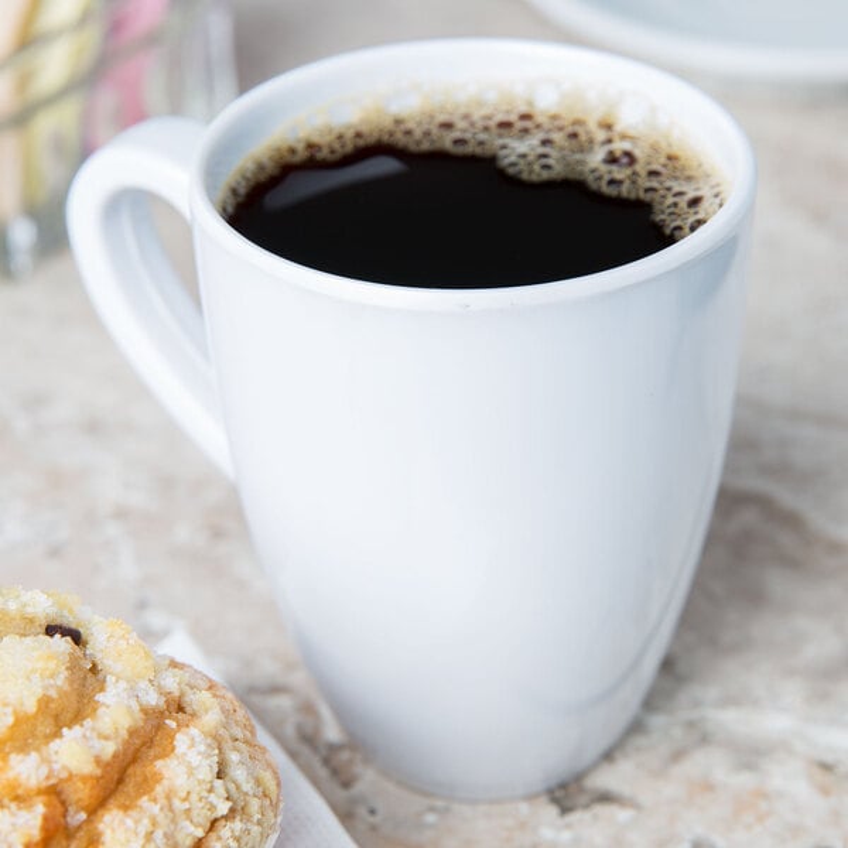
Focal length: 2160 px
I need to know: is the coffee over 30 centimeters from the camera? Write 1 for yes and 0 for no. 1
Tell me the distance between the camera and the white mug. 31.6 centimeters.
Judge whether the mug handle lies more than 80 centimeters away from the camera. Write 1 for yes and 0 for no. 0
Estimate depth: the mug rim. 30.4 centimeters.
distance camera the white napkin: 34.6 centimeters.
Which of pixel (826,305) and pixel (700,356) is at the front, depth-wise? Pixel (700,356).
